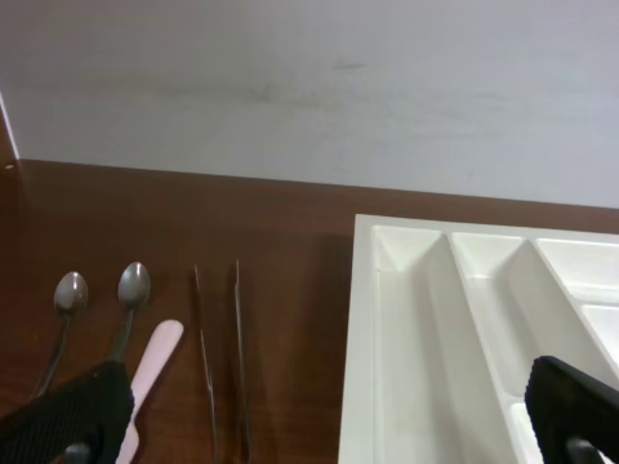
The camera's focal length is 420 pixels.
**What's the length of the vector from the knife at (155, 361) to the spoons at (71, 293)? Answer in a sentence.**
They're about 4.5 inches apart.

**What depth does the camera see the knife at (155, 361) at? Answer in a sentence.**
Its depth is about 12.5 inches.

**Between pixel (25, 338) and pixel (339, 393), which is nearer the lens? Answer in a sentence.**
It's pixel (339, 393).

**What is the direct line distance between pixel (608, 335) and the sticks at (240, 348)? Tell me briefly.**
Straight line: 11.5 inches.

